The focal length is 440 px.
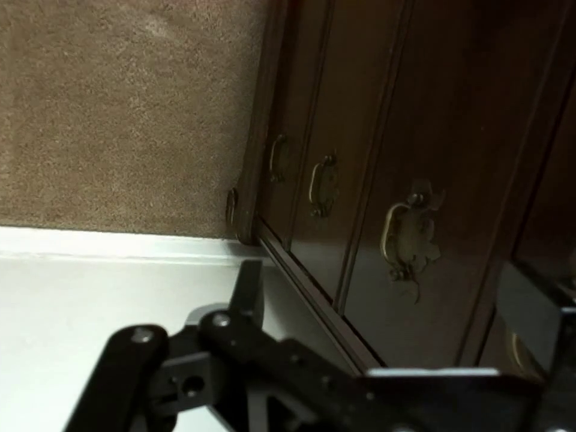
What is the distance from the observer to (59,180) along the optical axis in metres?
0.751

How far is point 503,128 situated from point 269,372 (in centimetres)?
23.1

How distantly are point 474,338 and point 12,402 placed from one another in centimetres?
41.2

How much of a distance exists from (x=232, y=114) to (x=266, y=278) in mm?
301

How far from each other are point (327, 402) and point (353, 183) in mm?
371

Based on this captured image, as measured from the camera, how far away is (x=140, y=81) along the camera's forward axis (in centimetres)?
74.0

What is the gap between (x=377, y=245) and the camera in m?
0.386

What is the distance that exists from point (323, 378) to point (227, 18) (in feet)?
2.517

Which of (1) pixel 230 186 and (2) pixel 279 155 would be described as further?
(1) pixel 230 186

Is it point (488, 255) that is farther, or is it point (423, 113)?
point (423, 113)

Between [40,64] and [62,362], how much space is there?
463 mm

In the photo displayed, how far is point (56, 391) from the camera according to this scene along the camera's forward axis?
1.445 feet

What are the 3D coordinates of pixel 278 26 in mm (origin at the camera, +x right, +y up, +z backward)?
(-14, 293, -683)

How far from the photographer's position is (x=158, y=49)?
2.404 ft

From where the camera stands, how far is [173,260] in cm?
77.9

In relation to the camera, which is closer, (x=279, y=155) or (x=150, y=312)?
(x=150, y=312)

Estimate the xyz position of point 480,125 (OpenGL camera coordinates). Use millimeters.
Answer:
(123, 58, -278)

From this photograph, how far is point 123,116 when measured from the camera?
2.455ft

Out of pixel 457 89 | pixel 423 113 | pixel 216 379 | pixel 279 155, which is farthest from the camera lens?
pixel 279 155

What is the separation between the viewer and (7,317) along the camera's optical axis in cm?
54.4

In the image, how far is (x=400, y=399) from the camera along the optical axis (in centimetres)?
7.4

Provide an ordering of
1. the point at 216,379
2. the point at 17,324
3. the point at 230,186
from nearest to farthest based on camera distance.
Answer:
1. the point at 216,379
2. the point at 17,324
3. the point at 230,186

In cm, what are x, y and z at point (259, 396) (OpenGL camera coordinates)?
(-0.6, -3.9, -9.6)
